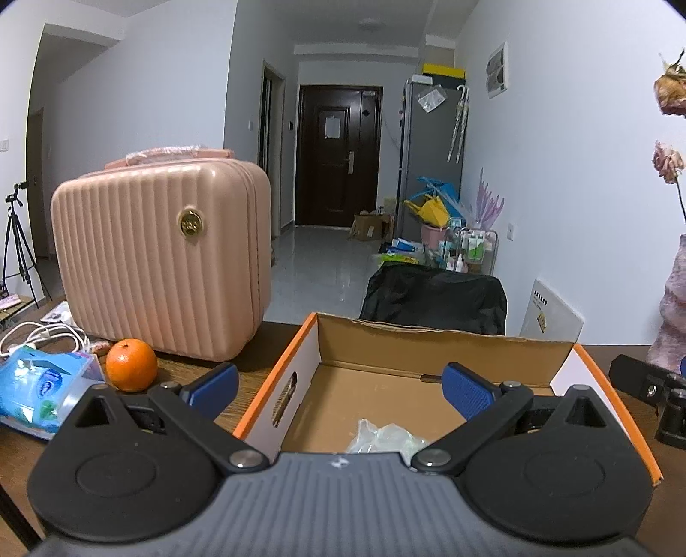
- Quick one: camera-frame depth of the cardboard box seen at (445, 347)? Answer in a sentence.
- In this image, the depth of the cardboard box seen at (445, 347) is roughly 34.4 cm.
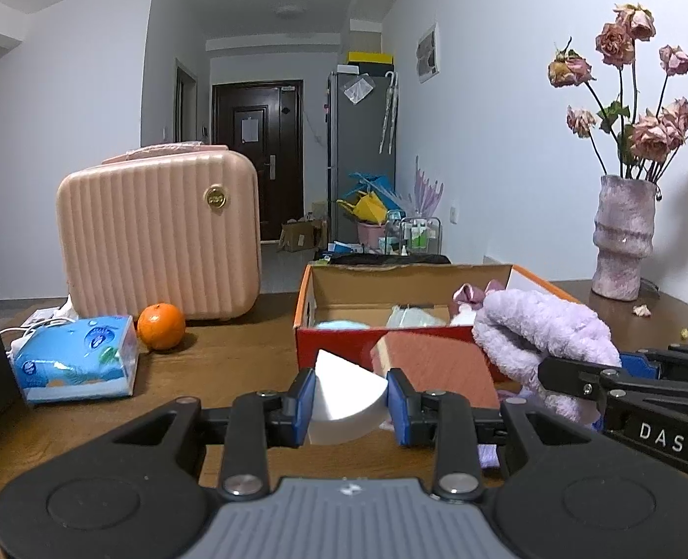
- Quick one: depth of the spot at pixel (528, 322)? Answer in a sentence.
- In this image, the depth of the spot at pixel (528, 322) is roughly 17.9 cm.
